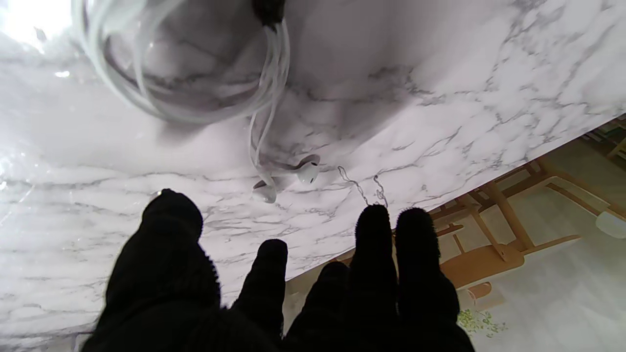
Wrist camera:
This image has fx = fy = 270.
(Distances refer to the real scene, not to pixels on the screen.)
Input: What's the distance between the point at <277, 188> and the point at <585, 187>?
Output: 61.9 cm.
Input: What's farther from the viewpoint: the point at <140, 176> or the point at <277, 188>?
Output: The point at <277, 188>.
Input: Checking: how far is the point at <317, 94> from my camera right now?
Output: 12.9 cm.
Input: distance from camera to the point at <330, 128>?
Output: 15.4 cm.
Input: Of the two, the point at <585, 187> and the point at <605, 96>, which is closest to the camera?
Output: The point at <605, 96>.
